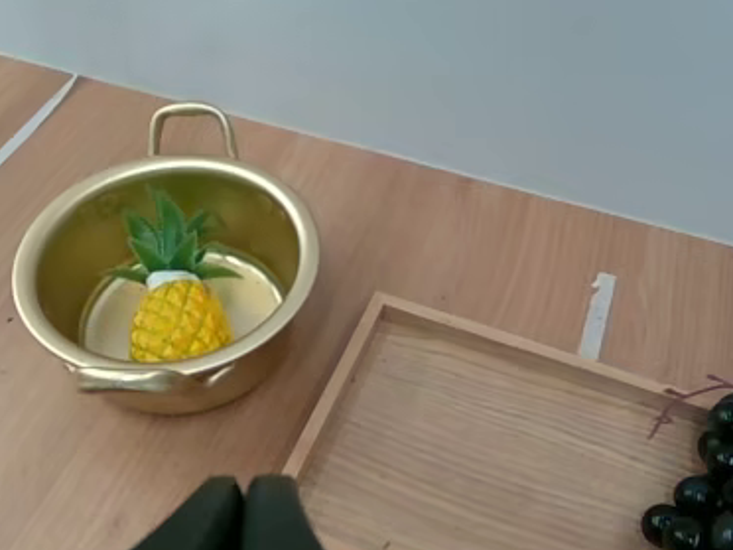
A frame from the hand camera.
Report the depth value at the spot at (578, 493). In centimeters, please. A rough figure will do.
41 centimetres
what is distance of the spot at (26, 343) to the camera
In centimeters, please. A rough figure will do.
48 centimetres
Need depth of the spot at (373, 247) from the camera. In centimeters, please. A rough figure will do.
54 centimetres
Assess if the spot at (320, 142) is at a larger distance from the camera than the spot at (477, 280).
yes
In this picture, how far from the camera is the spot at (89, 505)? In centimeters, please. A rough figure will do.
41 centimetres
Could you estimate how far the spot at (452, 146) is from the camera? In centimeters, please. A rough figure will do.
54 centimetres
